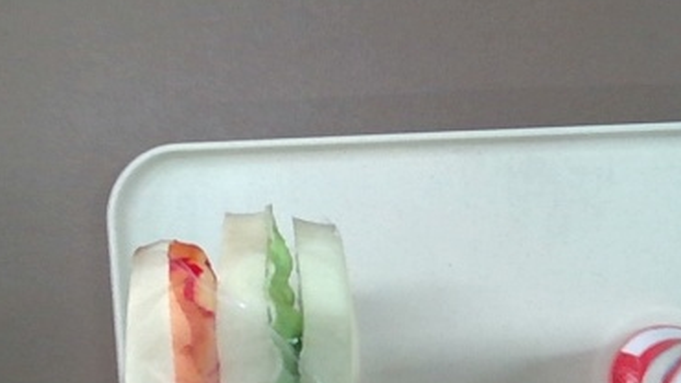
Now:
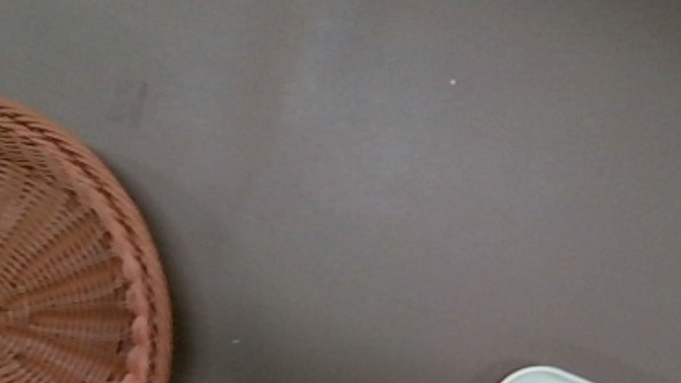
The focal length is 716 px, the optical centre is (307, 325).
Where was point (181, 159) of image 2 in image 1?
out of view
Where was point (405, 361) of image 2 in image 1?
out of view
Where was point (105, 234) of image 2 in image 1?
out of view
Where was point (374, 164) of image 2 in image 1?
out of view
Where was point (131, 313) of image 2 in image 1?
out of view
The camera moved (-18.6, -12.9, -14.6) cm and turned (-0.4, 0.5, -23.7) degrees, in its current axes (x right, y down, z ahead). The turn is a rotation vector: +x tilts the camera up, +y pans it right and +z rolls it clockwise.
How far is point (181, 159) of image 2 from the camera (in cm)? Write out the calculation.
Same point in image 1: out of view, so can't triangulate
Depth ≈ 47.9 cm
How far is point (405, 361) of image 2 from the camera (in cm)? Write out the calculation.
Same point in image 1: out of view, so can't triangulate
Depth ≈ 48.3 cm
